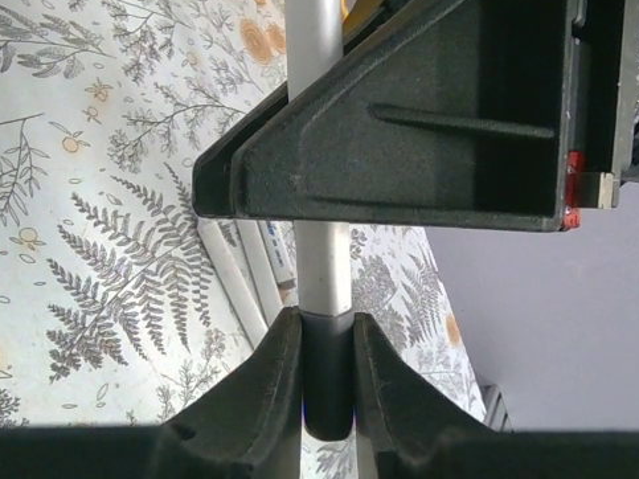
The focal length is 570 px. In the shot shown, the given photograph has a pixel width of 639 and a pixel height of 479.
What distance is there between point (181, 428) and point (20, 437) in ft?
0.143

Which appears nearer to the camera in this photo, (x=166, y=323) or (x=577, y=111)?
(x=577, y=111)

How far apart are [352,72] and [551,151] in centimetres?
5.6

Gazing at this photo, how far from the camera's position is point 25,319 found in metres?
0.242

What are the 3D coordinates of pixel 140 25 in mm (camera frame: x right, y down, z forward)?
(-110, -132, 358)

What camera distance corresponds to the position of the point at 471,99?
0.449ft

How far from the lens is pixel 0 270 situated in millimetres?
239

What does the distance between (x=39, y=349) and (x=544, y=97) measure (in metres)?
0.220

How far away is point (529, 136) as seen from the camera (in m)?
0.137

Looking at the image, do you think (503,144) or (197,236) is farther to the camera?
(197,236)

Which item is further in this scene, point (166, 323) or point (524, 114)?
point (166, 323)

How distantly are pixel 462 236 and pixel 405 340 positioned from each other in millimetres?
229

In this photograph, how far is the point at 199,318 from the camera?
0.329 m

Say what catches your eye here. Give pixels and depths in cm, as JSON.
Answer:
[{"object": "dark cap", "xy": [327, 385], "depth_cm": 12.3}, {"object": "pen barrel", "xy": [314, 8], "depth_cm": 10.9}]

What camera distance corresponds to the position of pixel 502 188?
0.143 meters

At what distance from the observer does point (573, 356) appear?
0.723m

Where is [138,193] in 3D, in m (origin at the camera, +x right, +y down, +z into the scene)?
(-0.099, -0.025, 0.317)

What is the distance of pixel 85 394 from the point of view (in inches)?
10.08
